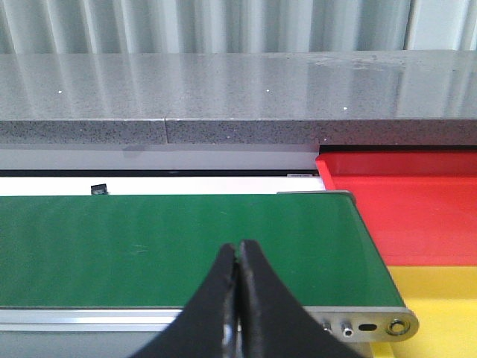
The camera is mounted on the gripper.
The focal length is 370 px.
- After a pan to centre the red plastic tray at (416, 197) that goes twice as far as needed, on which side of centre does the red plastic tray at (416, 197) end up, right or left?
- left
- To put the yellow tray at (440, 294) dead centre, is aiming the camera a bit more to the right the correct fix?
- yes
